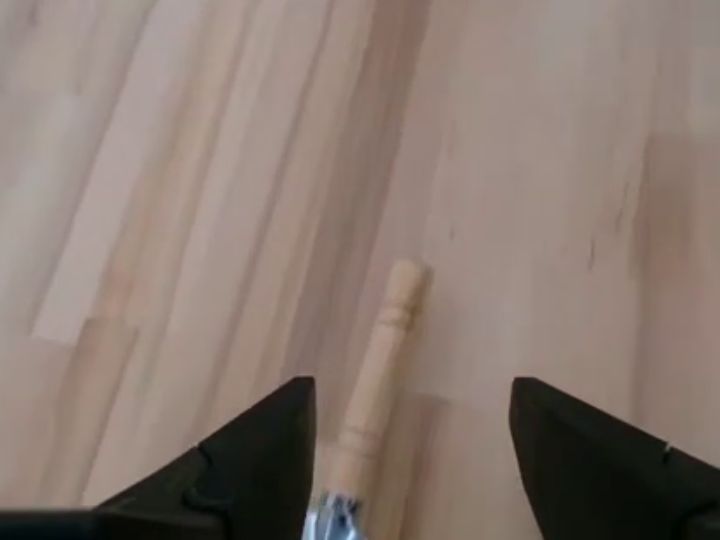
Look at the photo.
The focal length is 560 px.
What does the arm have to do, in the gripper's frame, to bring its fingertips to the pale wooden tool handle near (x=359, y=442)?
left by 0.5 inches, then down by 2.6 inches, then forward by 3.4 inches
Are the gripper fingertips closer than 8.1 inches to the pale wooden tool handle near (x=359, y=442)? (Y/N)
Y
